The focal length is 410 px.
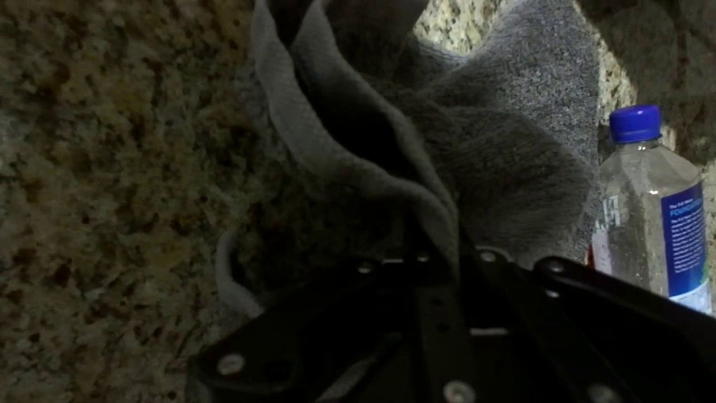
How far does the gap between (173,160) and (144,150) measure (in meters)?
0.013

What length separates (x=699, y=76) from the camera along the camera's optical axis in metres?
0.385

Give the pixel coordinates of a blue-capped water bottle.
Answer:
[651,218]

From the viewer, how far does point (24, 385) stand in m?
0.179

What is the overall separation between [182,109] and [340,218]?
10.0 centimetres

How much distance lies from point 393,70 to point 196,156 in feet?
0.351

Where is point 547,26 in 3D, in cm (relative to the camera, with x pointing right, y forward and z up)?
(11.5, 25.3, 10.9)

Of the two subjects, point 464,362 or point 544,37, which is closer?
point 464,362

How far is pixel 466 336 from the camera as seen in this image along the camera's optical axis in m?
0.087

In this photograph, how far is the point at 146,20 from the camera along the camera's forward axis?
184 mm

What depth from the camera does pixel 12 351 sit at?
0.576 feet

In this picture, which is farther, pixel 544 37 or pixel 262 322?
pixel 544 37

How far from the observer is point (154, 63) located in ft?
0.616

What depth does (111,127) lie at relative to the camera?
183mm

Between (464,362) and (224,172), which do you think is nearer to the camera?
(464,362)

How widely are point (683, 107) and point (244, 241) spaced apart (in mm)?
409

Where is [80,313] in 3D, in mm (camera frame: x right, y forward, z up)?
(-126, 185, -50)

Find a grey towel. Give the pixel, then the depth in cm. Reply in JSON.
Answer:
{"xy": [514, 163], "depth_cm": 18.3}

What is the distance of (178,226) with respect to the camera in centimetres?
20.0
